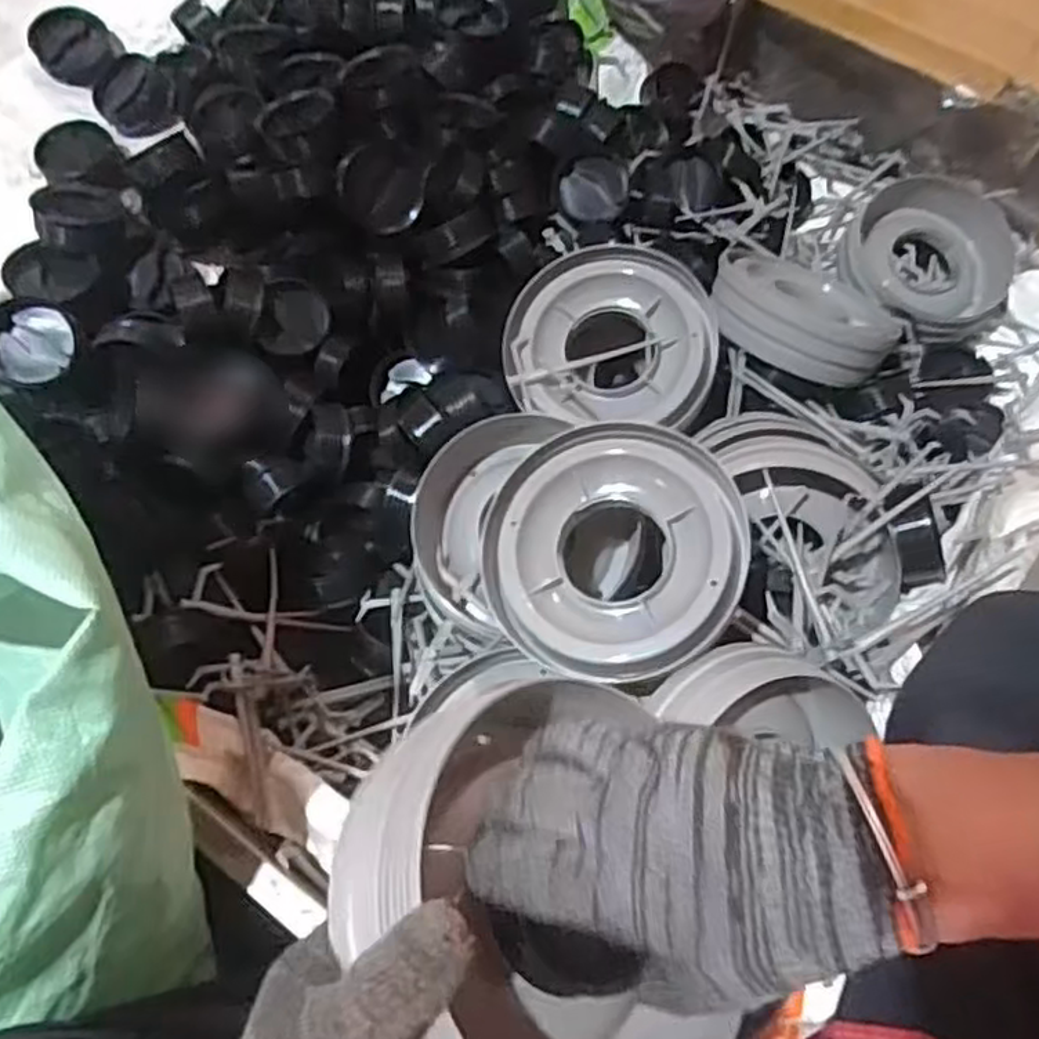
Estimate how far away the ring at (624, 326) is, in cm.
70.8
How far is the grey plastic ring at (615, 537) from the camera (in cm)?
57.4
